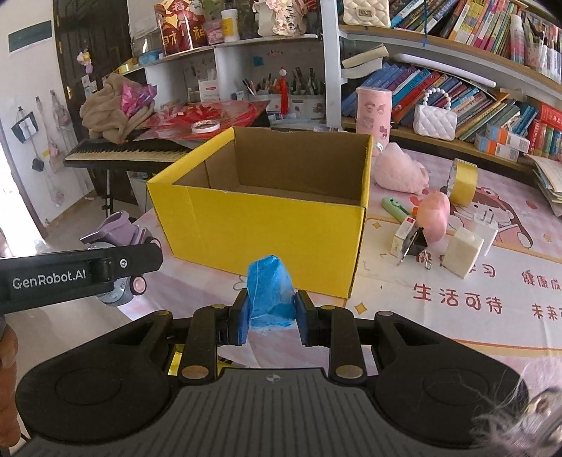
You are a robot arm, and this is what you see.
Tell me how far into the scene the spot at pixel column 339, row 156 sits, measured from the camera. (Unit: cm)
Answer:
Approx. 39.9 cm
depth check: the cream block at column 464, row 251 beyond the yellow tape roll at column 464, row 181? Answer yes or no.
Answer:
No
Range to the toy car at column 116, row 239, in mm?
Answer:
Approx. 148 mm
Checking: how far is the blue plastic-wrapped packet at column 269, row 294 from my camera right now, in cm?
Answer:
Approx. 13.3 cm
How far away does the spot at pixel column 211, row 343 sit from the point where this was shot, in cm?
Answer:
Approx. 7.0 cm
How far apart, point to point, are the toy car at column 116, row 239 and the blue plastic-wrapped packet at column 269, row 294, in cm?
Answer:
Approx. 10.3 cm
